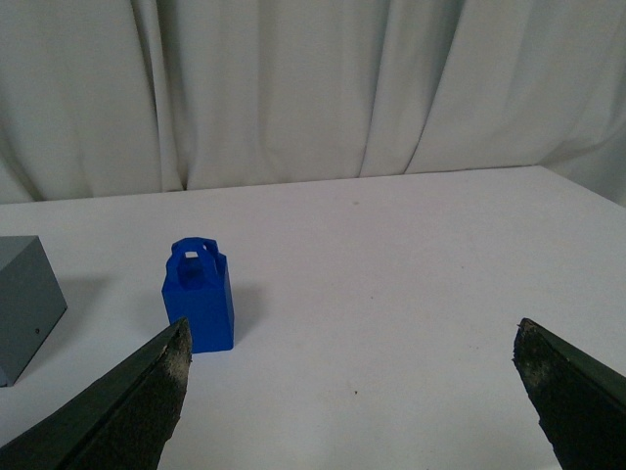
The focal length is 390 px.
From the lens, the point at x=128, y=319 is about 14 in away.
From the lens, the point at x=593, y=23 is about 22 in away.
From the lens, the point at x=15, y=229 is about 20 in away.
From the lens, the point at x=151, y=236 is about 20 in away.
